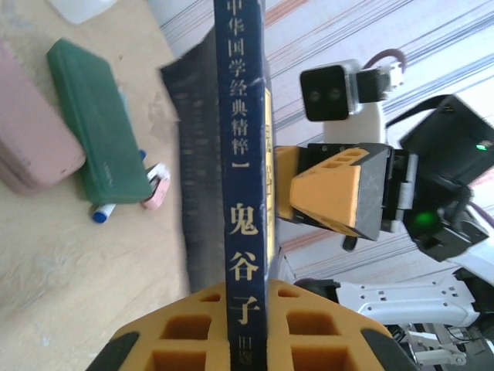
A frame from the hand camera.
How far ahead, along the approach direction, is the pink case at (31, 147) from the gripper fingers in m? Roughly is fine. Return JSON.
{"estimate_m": 0.16}
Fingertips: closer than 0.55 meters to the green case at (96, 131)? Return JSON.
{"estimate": true}
